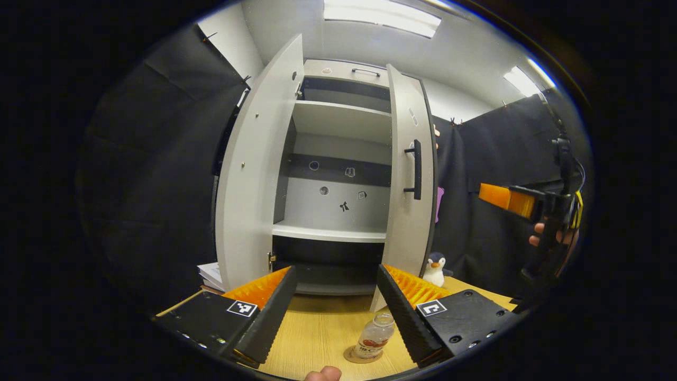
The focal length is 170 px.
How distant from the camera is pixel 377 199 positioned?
0.726m

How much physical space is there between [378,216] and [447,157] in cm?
84.8

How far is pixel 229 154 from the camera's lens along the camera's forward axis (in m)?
0.188

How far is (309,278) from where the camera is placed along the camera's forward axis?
1.603 ft

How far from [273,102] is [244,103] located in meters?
0.115

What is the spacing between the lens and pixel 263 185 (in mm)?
330

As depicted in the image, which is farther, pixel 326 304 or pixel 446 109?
pixel 446 109

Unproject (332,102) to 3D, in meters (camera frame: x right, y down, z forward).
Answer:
(-0.021, -0.453, 0.646)

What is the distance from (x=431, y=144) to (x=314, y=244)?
0.613 meters

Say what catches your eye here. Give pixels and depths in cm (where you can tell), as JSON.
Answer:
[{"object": "table", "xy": [317, 328]}, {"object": "black handle", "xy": [417, 169]}, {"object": "small clear bottle", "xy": [373, 334]}, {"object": "toy penguin", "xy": [435, 269], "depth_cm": 55.0}, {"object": "round coaster", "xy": [351, 356]}]

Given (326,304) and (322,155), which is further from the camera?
(322,155)

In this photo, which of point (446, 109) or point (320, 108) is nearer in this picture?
point (320, 108)

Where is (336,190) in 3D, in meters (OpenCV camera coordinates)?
(-0.007, -0.014, 0.706)

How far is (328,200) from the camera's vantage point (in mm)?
704

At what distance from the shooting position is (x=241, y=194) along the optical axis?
235mm

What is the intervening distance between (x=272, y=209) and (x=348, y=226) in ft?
1.296

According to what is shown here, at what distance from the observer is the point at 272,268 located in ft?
1.302

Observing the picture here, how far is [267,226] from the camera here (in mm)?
377
